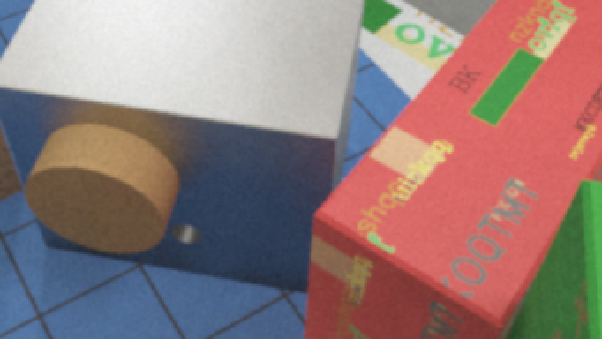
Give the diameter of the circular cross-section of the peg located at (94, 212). around 1.8 inches
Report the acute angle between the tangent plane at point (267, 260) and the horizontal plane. around 90°
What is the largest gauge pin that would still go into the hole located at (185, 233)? around 0.4 inches
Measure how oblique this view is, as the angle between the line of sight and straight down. around 38°
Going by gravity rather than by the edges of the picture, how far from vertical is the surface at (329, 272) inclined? around 0°
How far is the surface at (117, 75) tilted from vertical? around 90°
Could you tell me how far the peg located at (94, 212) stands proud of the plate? around 0.7 inches
